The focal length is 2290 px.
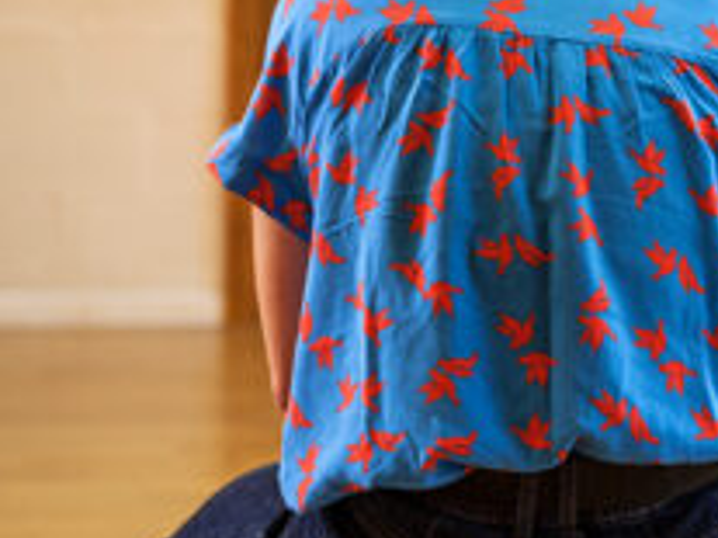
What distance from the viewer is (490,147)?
60.2 inches

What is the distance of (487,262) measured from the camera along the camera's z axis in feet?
5.05

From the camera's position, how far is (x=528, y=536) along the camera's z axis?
160cm

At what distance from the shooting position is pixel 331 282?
5.24 ft

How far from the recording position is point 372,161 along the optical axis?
1.56 metres

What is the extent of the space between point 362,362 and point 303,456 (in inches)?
4.1

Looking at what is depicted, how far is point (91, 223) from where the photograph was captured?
627 centimetres

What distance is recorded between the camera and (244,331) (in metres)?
6.15

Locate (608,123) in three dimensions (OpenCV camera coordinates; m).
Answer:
(0.17, -0.10, 1.53)

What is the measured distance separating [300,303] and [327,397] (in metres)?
0.11

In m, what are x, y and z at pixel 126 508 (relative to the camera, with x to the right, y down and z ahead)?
(-0.41, 0.43, 4.17)

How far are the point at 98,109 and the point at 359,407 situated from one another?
15.6 ft

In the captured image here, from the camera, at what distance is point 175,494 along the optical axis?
4.28 metres

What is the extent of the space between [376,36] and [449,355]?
0.22 m

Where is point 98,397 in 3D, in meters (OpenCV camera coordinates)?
(-0.58, 0.29, 5.25)

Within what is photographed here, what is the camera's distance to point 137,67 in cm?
622

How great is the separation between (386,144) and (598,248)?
0.16 m

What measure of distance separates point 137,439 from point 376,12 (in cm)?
331
